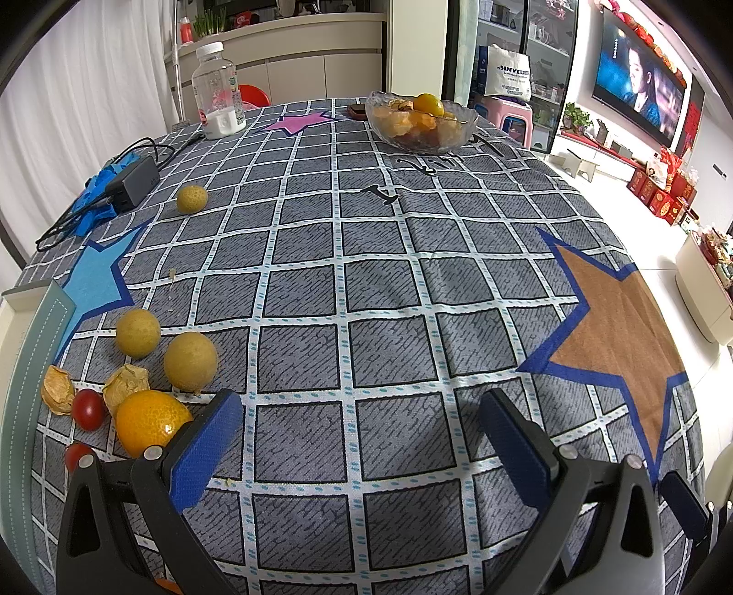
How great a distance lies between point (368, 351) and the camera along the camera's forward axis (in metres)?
0.126

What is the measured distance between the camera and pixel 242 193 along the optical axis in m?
0.211

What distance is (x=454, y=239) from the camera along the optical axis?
0.563 ft

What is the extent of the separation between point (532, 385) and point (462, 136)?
0.825 ft

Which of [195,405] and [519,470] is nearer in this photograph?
[519,470]

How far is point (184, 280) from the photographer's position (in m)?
0.154

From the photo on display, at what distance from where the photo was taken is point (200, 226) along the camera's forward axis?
0.189 metres

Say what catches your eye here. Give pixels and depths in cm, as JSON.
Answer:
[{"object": "tablecloth", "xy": [366, 273], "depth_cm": 15.3}]

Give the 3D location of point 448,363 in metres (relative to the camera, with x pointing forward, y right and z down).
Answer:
(0.121, 0.040, 0.023)

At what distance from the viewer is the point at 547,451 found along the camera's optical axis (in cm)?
6.2

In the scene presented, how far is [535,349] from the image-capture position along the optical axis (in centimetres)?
12.5

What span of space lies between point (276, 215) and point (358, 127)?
0.697ft

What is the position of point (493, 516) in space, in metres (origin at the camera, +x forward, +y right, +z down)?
(0.081, 0.053, 0.081)

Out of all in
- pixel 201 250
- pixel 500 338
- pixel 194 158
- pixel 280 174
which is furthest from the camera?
pixel 194 158

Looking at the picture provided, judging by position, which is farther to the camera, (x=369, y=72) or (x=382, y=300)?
(x=369, y=72)

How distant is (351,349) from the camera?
12.7 centimetres

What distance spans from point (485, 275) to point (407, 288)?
1.97 inches

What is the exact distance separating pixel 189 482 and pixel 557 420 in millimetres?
150
